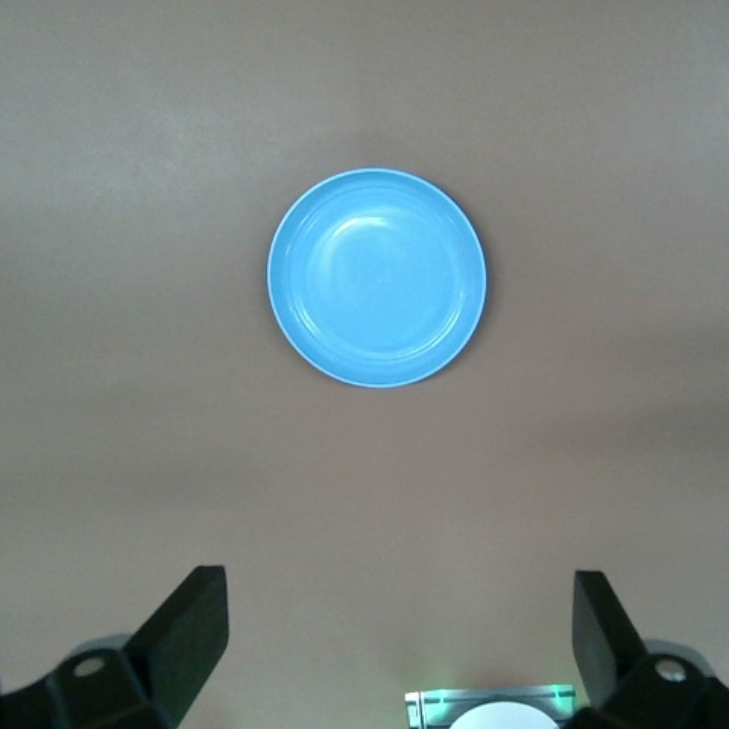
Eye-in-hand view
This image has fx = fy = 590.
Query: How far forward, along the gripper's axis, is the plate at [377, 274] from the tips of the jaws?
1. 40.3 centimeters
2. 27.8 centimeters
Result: 1.
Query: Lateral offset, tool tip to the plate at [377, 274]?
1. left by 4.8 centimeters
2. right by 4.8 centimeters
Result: 1.
